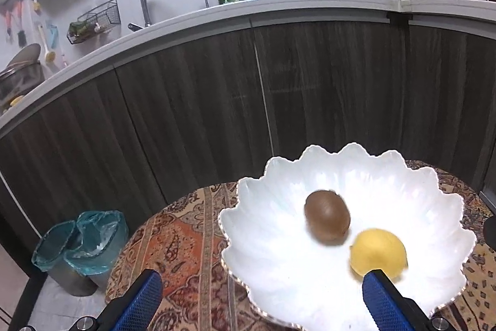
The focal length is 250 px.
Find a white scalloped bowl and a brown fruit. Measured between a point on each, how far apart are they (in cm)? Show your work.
White scalloped bowl: pixel (300, 283), depth ≈ 25.7 cm
Brown fruit: pixel (325, 208), depth ≈ 26.7 cm
Offset in the image plane ≈ 8.5 cm
Depth offset = 26.7 - 25.7 = 1.0 cm
Total distance = √(offset in the image plane² + depth offset²) = √(8.5² + 1.0²) = 8.6 cm
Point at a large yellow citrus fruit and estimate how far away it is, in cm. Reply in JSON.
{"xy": [377, 248], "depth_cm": 21.5}
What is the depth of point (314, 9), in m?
0.497
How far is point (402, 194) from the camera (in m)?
0.303
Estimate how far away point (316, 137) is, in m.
0.734
